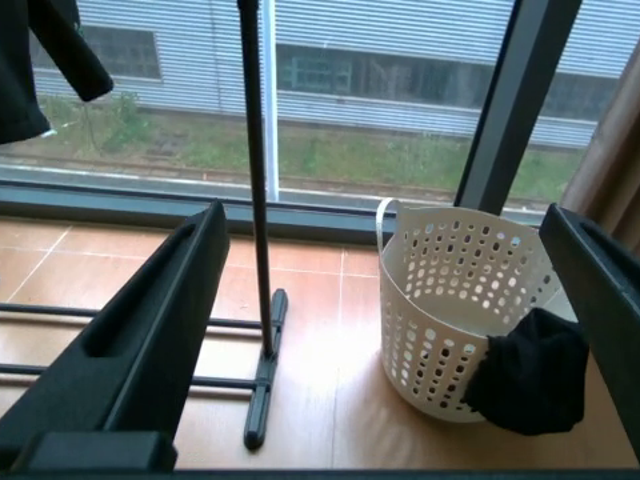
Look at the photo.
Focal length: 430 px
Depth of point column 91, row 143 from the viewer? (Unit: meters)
around 1.44 meters
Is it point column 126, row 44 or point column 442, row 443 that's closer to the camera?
point column 442, row 443
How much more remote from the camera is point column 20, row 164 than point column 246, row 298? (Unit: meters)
around 0.30 meters
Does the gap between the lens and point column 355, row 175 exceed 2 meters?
no
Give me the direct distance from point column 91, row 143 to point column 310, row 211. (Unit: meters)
around 0.74 meters
